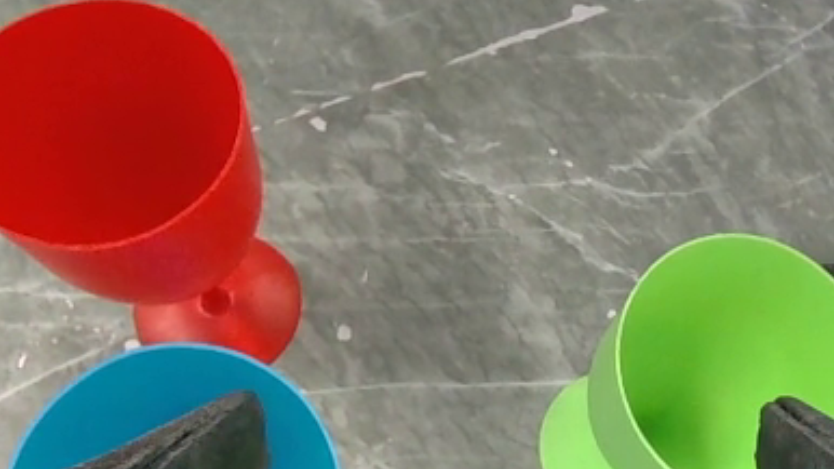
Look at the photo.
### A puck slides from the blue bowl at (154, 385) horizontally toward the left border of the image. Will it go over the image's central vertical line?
no

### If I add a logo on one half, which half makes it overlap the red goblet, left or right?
left

